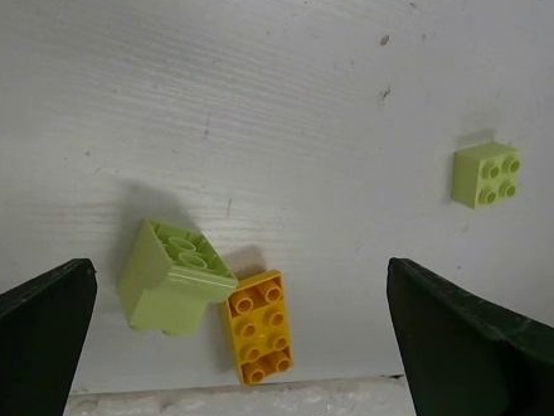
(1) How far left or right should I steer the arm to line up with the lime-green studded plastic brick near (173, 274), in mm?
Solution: Left: 27 millimeters
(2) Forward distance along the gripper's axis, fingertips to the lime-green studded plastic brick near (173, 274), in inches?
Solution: 0.9 inches
